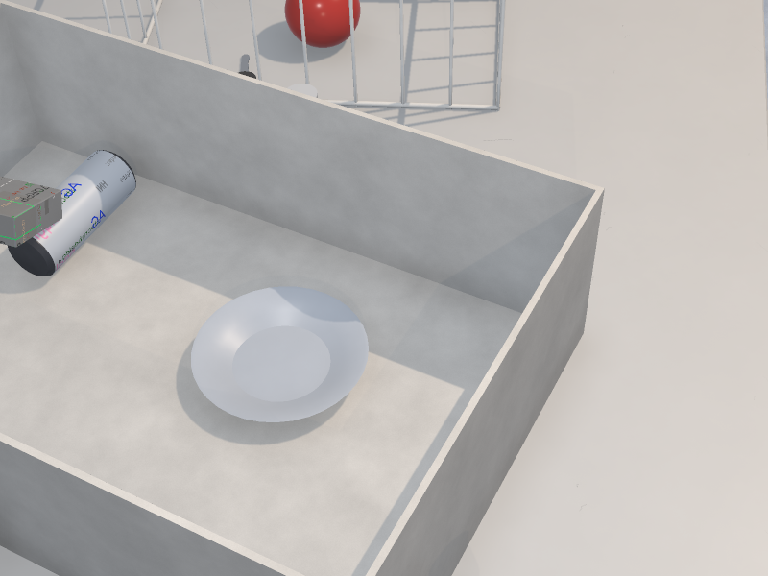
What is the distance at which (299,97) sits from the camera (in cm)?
101.9

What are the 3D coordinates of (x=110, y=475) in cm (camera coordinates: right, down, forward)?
(-21.7, 14.9, 96.0)

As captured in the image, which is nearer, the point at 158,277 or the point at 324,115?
the point at 324,115

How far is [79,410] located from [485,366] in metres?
0.34

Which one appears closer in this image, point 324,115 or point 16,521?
point 16,521

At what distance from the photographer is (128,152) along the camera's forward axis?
3.902 ft

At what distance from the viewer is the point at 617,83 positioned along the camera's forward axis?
4.252ft

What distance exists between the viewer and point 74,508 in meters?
0.80

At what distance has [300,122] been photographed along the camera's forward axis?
1040 millimetres

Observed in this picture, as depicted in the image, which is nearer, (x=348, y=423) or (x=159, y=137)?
(x=348, y=423)

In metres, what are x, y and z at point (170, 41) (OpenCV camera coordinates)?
(-0.242, -0.280, 1.369)

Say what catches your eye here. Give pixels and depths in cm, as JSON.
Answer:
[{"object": "plate", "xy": [279, 354], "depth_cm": 103.7}]

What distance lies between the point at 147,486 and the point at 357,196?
0.31m

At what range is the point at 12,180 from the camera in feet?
3.58

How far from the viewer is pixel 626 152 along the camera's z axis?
1.22 meters

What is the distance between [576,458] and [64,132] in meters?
0.61

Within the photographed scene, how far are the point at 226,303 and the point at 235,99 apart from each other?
0.18m

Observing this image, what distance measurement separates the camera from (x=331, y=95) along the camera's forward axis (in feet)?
4.25
